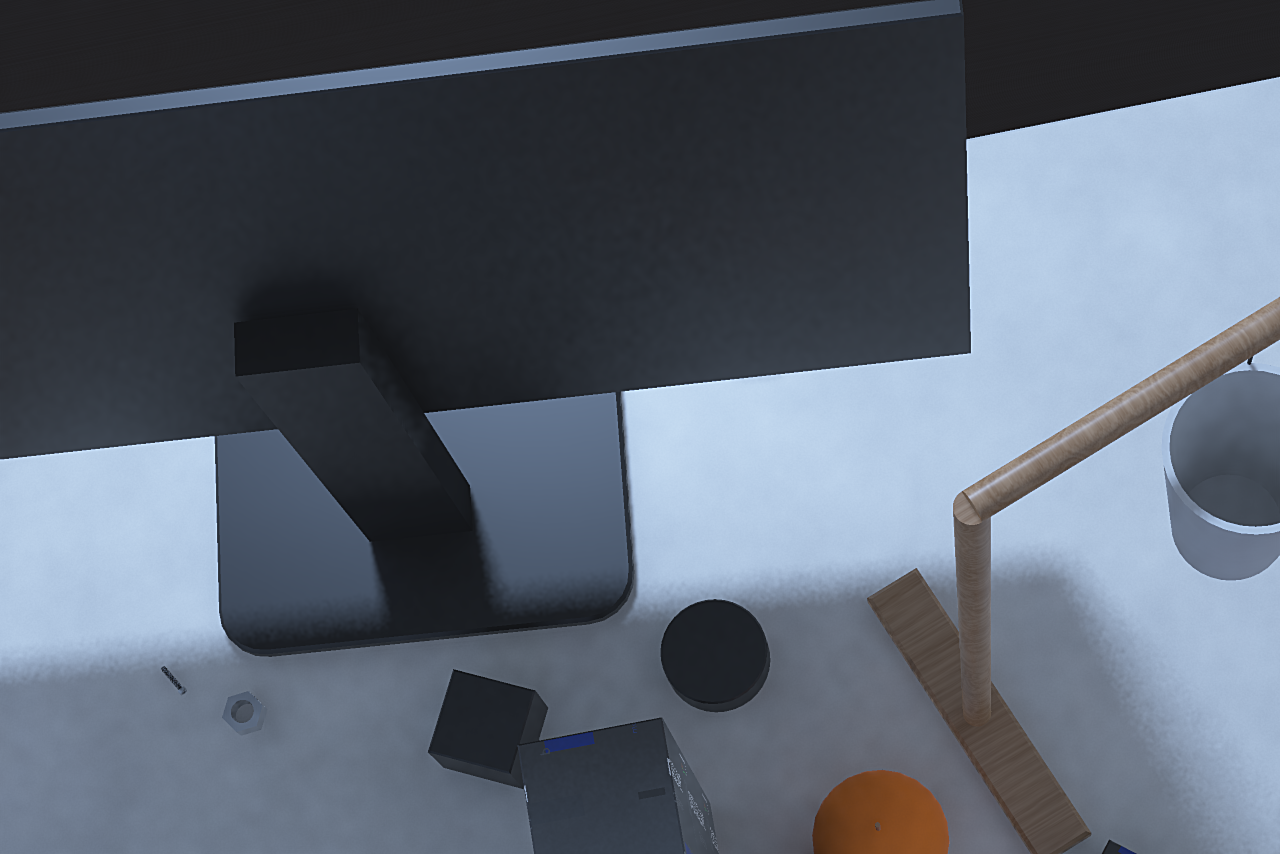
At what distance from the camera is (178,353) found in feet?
4.020

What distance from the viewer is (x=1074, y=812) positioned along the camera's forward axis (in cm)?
134.8

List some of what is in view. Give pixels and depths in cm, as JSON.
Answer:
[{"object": "monitor", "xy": [472, 293], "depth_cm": 118.2}, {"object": "cup", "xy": [1226, 473], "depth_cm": 115.2}]

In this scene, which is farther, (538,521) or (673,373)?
(538,521)

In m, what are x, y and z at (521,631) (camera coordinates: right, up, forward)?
(-0.062, -0.106, 1.422)

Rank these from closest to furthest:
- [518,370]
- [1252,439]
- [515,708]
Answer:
[1252,439] → [518,370] → [515,708]

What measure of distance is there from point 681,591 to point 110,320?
1.212 feet

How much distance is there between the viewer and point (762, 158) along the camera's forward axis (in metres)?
1.068

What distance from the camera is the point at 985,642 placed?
120.0 centimetres

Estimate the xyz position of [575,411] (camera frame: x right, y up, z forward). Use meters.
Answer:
(-0.034, 0.008, 1.445)

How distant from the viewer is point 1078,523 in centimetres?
140.4

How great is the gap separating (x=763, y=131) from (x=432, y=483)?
367 millimetres

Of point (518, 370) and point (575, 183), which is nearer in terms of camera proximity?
point (575, 183)

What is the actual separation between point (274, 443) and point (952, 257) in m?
0.439

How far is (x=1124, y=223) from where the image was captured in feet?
4.758

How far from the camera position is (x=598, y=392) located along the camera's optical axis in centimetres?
131.8

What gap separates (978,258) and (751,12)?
387 mm

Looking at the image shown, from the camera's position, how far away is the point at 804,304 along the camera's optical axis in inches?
48.20
